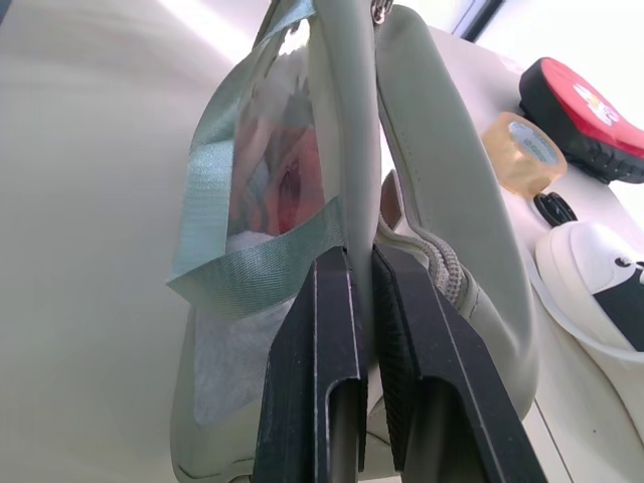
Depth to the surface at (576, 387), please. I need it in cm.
The depth is 32.8 cm.

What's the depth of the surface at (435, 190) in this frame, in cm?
I'd estimate 13.8 cm.

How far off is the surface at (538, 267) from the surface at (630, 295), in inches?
Approximately 3.2 in.

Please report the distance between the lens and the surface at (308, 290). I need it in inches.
About 2.8 in from the camera.

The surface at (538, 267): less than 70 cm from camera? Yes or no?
yes

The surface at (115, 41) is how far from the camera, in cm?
Its depth is about 33.3 cm.

